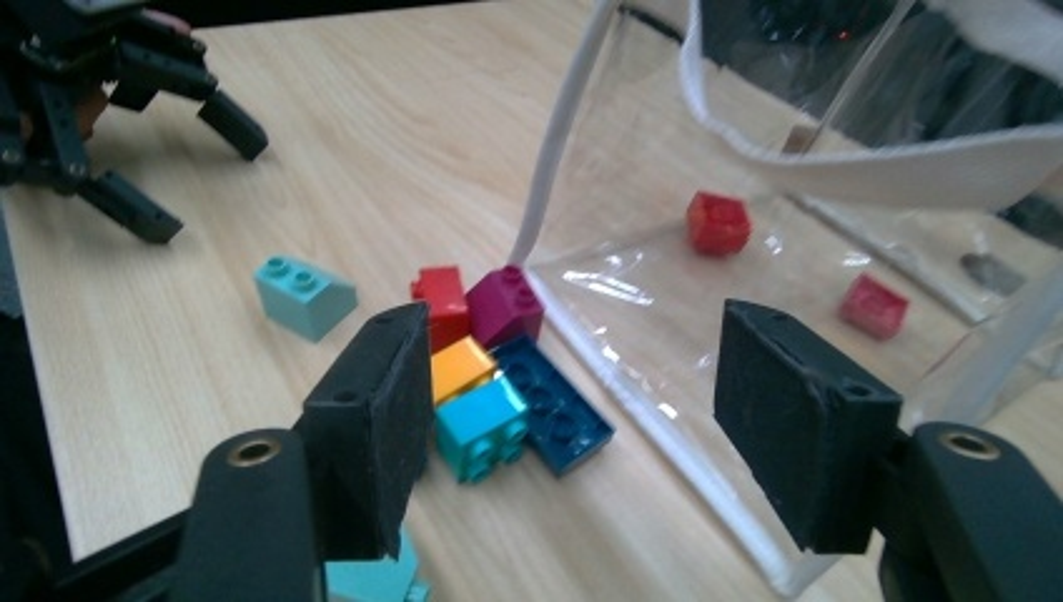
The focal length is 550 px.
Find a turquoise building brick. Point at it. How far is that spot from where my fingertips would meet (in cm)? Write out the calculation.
Where the fingertips would meet: at (574, 333), depth ~ 11.2 cm
Turquoise building brick: at (307, 297), depth ~ 24.1 cm
Ahead = object depth - fingertip depth = 24.1 - 11.2 = 12.9 cm
Right of the fingertips ~ -10.8 cm
Down from the fingertips ~ -0.8 cm
Distance = sqrt(ahead**2 + right**2 + down**2) = sqrt(12.9**2 + (-10.8)**2 + (-0.8)**2) = 16.8 cm
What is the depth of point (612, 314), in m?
0.298
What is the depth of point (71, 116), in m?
0.265
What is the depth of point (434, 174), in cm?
36.9
